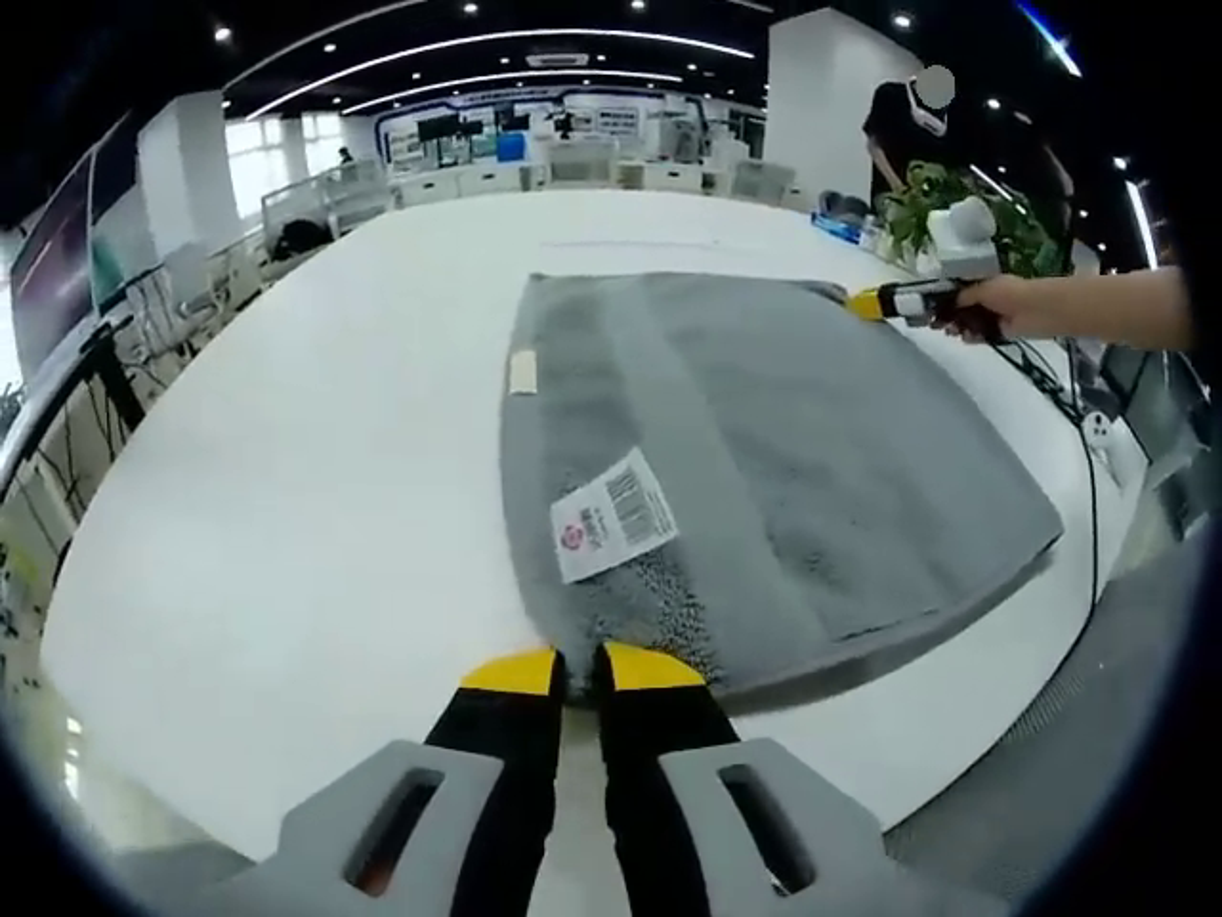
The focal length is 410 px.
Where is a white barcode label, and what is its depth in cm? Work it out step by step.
Position in the image: (611, 516)
Opposite edges: (556, 538), (662, 490)
Size in the image = √((662 − 556)² + (538 − 490)²) = 116 px
Real size ≈ 4.5 cm
Distance = focal length × real size ÷ size in the image = 410 × 4.5 ÷ 116 = 15.9 cm
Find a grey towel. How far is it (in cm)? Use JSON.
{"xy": [802, 459], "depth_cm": 17.4}
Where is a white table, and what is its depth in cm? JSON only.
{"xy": [287, 478], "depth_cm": 17.1}
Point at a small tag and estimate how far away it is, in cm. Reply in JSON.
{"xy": [524, 371], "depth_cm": 23.4}
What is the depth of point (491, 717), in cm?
7.1
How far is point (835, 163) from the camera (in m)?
1.932
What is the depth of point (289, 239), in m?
1.654
